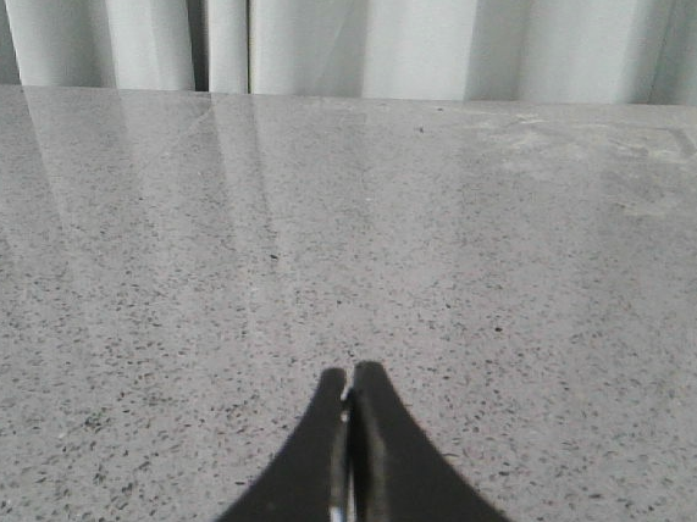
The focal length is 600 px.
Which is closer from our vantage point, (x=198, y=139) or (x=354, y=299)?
(x=354, y=299)

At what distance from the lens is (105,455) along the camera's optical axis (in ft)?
0.678

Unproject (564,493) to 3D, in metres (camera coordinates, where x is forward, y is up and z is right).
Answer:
(0.195, -0.074, 0.069)

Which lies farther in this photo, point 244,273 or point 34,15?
point 34,15

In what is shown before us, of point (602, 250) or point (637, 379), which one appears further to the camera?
point (602, 250)

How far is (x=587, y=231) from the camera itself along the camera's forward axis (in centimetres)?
36.0

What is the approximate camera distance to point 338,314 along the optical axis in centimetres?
28.1

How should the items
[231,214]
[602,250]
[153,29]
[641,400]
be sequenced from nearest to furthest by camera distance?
[641,400] → [602,250] → [231,214] → [153,29]

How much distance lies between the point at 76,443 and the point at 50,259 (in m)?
0.145

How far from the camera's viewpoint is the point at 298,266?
31.9 centimetres

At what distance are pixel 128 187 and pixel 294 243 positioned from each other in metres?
0.144

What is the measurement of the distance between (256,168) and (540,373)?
274mm

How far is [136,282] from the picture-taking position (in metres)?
0.304

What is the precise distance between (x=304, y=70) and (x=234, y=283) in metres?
0.399

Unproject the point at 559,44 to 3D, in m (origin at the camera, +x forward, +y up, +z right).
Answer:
(0.604, 0.218, 0.213)

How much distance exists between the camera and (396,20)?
23.83 inches

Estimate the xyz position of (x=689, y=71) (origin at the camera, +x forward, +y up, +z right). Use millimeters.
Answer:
(615, 194, 348)

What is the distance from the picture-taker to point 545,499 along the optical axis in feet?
0.632

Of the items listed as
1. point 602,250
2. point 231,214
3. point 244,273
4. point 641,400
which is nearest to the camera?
point 641,400

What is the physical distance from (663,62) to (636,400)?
51.4 centimetres

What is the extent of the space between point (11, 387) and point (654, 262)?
0.312m

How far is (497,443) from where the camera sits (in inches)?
8.36

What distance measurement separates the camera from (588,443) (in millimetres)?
213
